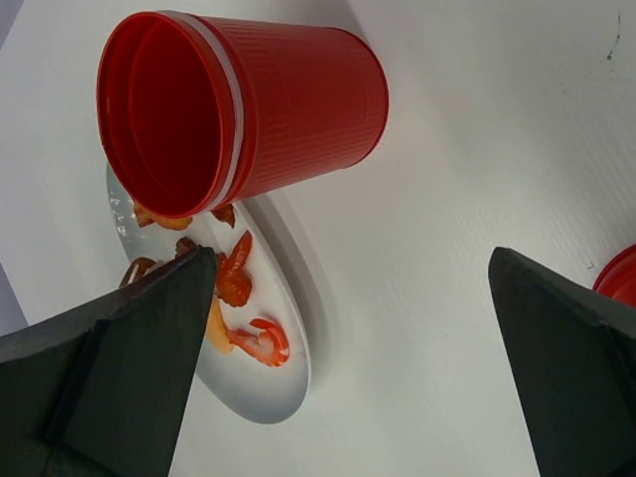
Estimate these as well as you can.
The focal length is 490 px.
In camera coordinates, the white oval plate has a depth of 0.460 meters.
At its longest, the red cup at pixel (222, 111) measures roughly 0.177 meters.
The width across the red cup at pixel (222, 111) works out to 0.090 meters.
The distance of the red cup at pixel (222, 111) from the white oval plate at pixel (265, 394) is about 0.334 meters.
